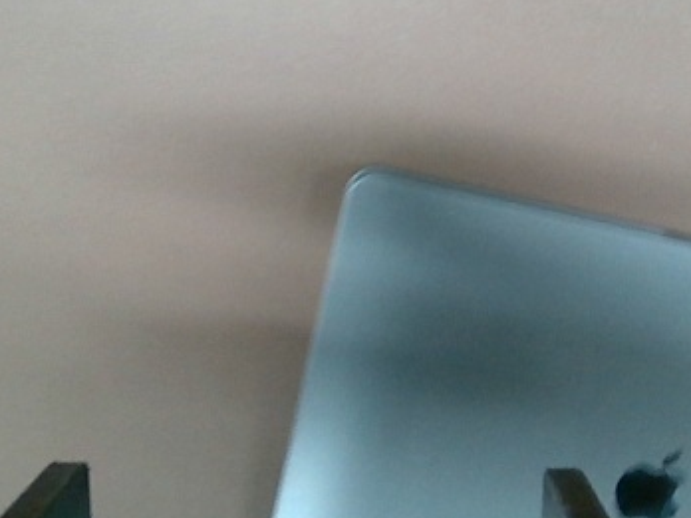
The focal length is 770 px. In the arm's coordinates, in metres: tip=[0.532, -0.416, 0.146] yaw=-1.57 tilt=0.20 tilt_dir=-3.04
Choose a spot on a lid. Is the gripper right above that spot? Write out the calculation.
Lid: at (620, 401)
Going straight down, the gripper lands at: (333, 247)
Gap right in the image: about 0.118 m
Gap up in the image: about -0.070 m
Image right, in the arm's axes = (cos(yaw), sin(yaw)) = (cos(-1.57), sin(-1.57)) = (0.001, -1.000)
Image up, in the arm's axes = (-sin(yaw), cos(yaw)) = (1.000, 0.001)
Move = gap right * image right + gap up * image up = 0.118 * (0.001, -1.000) + (-0.070) * (1.000, 0.001) = (-0.070, -0.118) m
New position = tip + move = (0.532, -0.416) + (-0.070, -0.118) = (0.462, -0.534) m
Distance to move = sqrt((-0.070)^2 + (-0.118)^2) = 0.137 m
Lined up (within 0.02 m)? 0.137 >= 0.02, so no
